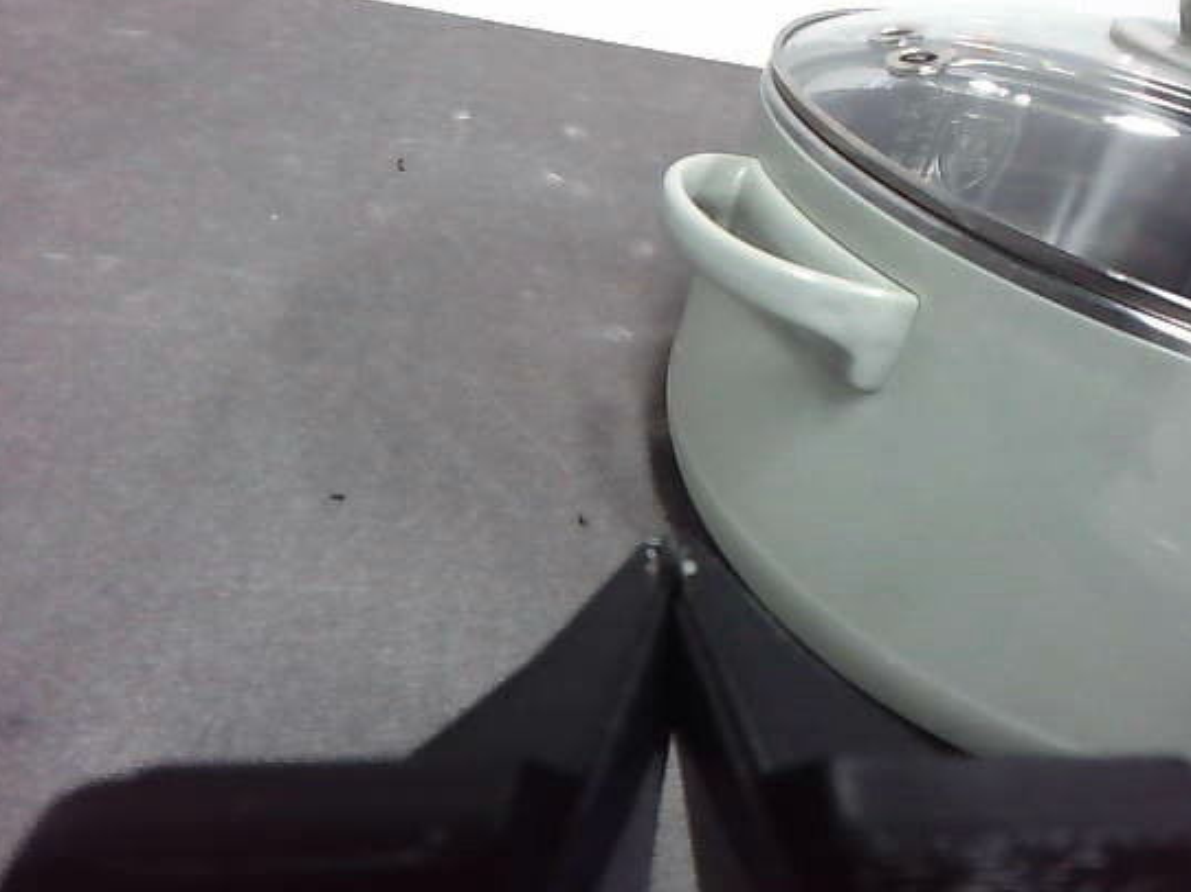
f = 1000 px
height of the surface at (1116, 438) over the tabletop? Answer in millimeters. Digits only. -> 115
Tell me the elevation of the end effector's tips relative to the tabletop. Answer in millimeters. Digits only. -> 124
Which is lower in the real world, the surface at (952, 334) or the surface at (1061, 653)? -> surface at (1061, 653)
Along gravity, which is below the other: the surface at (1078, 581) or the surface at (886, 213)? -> surface at (1078, 581)
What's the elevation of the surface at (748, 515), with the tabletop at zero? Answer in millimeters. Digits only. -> 41
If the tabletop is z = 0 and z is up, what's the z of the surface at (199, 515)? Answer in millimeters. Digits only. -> 0
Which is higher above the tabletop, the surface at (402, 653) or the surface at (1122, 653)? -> surface at (1122, 653)
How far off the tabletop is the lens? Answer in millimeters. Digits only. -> 218
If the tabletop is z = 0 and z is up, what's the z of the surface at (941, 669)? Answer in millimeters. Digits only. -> 40
